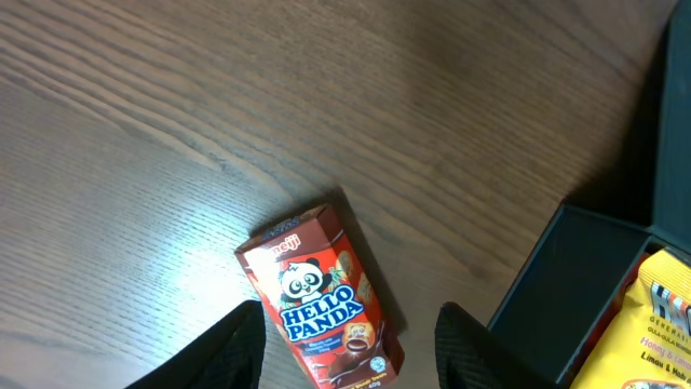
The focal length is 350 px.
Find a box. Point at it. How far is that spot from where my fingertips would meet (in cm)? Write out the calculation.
Where the fingertips would meet: pixel (344, 319), depth ≈ 9.5 cm
Box: pixel (319, 297), depth ≈ 24.8 cm
Forward = object depth − fingertip depth = 24.8 − 9.5 = 15.3 cm
Right of the fingertips ≈ -1.9 cm
Down from the fingertips ≈ 3.9 cm
Distance = √(forward² + right² + down²) = √(15.3² + (-1.9)² + 3.9²) = 15.9 cm
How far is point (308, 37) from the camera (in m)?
0.256
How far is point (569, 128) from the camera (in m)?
0.280
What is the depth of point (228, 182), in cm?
27.0
